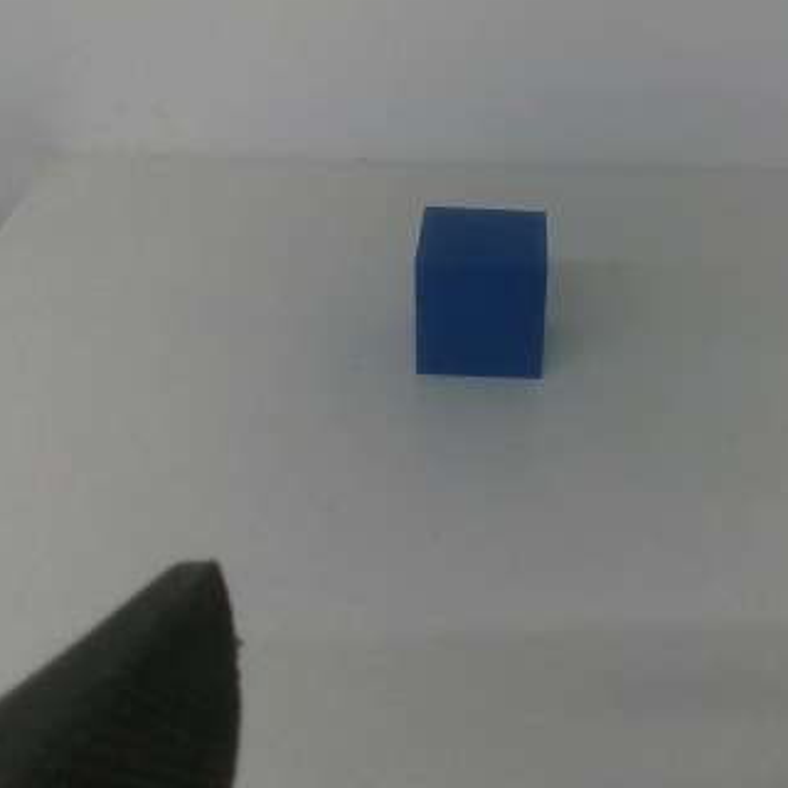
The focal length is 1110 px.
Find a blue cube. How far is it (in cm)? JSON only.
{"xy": [481, 267], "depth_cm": 40.9}
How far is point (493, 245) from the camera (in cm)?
42.4
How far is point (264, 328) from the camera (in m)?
0.464
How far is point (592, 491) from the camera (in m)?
0.383
